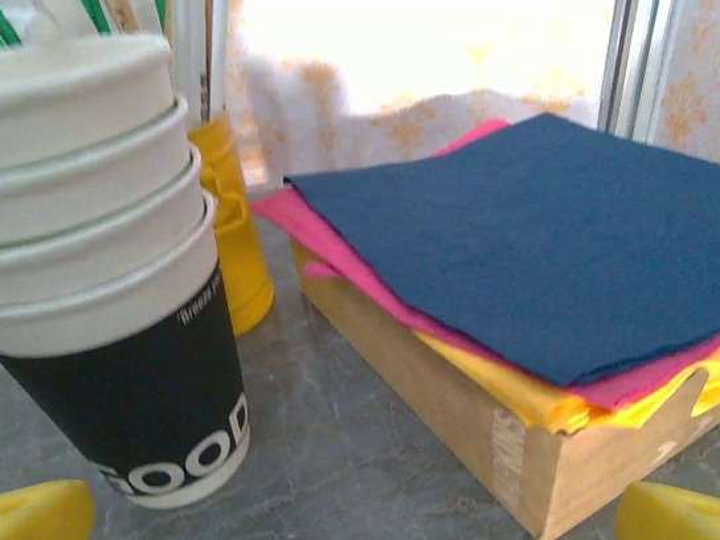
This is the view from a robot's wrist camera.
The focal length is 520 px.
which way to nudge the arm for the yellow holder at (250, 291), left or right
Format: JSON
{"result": "left"}
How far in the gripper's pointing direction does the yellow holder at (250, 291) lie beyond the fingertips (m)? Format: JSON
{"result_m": 0.198}
